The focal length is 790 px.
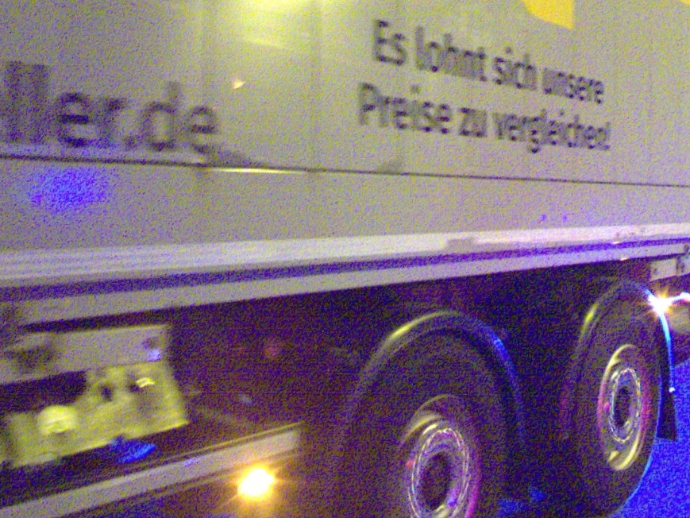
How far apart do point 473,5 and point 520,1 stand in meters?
0.35

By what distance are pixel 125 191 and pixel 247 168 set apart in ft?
1.29

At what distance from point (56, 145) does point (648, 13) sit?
3288 mm

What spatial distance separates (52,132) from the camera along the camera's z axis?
156 cm

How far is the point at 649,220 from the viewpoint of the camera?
399 cm

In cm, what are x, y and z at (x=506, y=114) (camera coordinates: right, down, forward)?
(57, -50, 293)

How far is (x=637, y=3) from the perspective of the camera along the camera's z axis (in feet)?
12.8

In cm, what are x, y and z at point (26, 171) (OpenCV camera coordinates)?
(-65, -17, 152)

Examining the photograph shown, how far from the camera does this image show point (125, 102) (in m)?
1.72

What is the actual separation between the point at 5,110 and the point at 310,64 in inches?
36.1

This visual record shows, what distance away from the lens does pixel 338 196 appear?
7.55 ft

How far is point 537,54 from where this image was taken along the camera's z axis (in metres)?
3.00

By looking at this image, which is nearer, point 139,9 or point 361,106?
point 139,9

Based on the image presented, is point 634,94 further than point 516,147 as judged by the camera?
Yes

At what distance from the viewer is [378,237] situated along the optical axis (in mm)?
2552

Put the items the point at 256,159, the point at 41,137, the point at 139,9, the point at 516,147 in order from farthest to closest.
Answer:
the point at 516,147 > the point at 256,159 > the point at 139,9 > the point at 41,137

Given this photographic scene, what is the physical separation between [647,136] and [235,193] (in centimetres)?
274

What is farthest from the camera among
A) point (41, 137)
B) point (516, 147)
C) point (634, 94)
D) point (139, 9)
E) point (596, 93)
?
point (634, 94)

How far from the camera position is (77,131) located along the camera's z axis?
1.57 metres

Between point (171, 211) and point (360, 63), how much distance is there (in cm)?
92

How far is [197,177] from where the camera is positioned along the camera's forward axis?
6.05 feet

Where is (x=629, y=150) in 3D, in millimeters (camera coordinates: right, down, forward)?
(1290, -494, 3867)

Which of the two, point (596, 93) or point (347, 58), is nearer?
point (347, 58)
